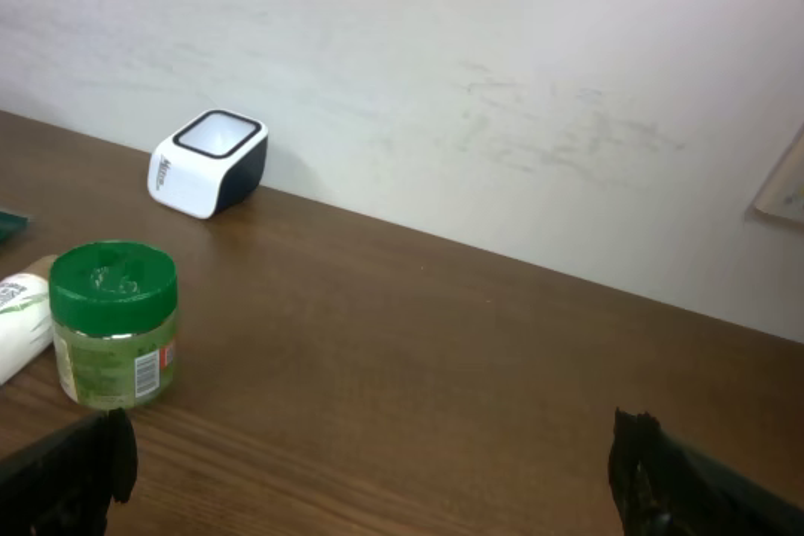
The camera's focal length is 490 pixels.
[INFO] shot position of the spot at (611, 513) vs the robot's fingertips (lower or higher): lower
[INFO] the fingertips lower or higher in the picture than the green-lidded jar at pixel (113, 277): lower
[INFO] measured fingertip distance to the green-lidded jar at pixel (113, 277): 22.1 centimeters
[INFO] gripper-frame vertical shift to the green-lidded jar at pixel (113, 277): 4.5 centimeters down
